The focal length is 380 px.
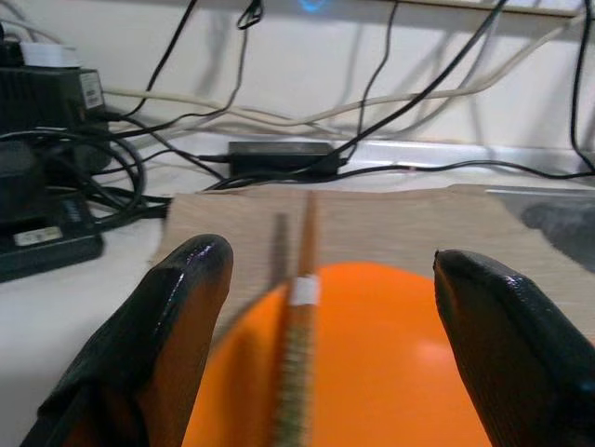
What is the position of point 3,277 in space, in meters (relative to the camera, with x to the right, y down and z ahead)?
(-0.200, 0.038, 0.252)

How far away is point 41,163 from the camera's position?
10.00 inches

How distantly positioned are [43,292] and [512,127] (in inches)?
23.02

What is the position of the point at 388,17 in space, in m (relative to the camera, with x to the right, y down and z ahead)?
(0.106, -0.248, 0.454)

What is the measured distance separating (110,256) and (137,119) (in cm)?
24.3

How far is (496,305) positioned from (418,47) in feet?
1.566

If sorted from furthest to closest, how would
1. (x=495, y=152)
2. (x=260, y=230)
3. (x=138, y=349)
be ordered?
1. (x=495, y=152)
2. (x=260, y=230)
3. (x=138, y=349)

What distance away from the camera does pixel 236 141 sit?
48.5 centimetres

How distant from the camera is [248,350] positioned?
19.0cm

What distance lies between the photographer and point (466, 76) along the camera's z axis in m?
0.494

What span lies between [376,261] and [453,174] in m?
0.288

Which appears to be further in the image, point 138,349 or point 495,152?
point 495,152

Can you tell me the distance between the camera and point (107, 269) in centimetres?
27.5

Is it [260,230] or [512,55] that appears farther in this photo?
[512,55]

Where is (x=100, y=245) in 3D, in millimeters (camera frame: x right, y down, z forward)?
(-152, 18, 286)

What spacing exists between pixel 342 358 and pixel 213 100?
38.3cm

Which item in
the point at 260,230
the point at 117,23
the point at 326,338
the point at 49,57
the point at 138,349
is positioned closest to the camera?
the point at 138,349

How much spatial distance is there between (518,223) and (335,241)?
0.650ft

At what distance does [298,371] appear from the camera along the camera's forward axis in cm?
17.6

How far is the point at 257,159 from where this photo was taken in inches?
17.55

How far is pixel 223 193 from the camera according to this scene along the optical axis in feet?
1.226

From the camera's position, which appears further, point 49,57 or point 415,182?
point 415,182

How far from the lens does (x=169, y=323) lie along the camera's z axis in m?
0.064
